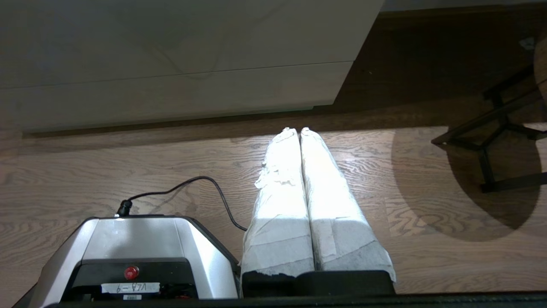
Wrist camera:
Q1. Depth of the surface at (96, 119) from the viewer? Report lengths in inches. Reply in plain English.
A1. The depth is 33.9 inches.

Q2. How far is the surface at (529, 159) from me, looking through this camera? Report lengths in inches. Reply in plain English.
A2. That's 37.6 inches.

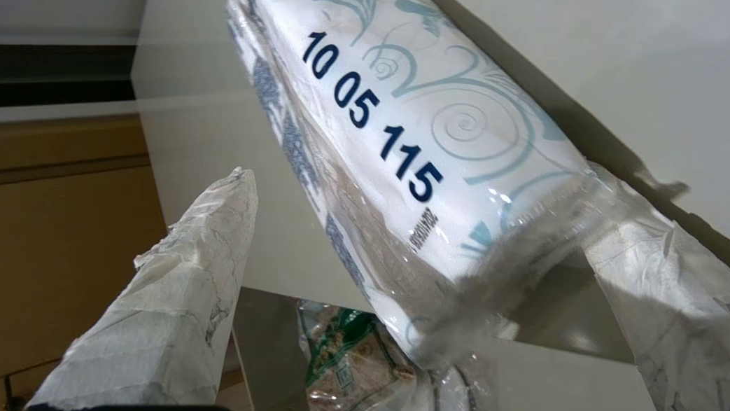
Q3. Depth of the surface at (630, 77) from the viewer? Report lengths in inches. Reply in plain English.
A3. The depth is 6.6 inches.

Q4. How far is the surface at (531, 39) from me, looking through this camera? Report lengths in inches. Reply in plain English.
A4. That's 7.9 inches.

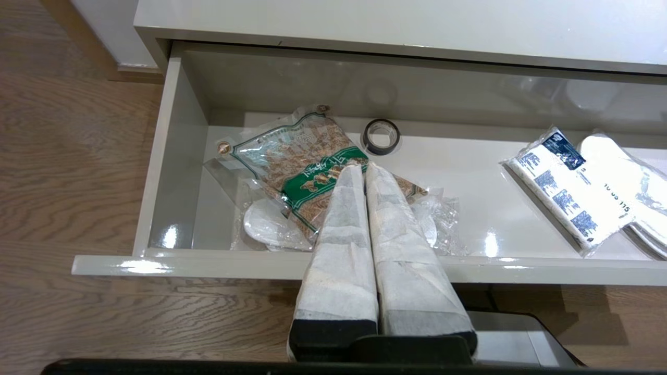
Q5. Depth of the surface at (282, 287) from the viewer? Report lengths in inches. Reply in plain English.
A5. The depth is 36.0 inches.

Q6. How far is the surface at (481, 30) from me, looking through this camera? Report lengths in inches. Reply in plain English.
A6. That's 17.7 inches.

